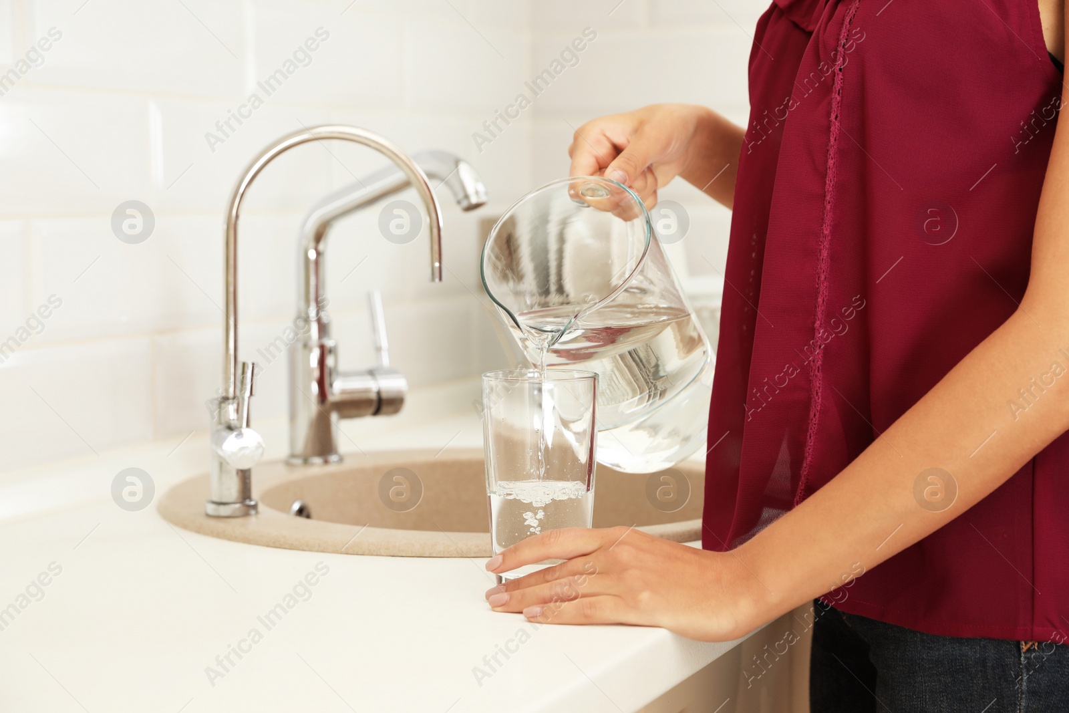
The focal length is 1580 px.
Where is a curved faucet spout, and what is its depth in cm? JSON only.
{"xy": [270, 157], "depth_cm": 113.8}
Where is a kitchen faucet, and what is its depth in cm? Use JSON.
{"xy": [317, 347], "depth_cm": 127.3}
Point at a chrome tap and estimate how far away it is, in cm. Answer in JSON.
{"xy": [236, 391], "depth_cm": 111.7}
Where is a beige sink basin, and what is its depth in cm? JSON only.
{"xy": [420, 504], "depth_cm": 132.0}
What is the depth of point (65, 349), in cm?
116.4
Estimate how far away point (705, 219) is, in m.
1.607
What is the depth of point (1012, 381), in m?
0.858
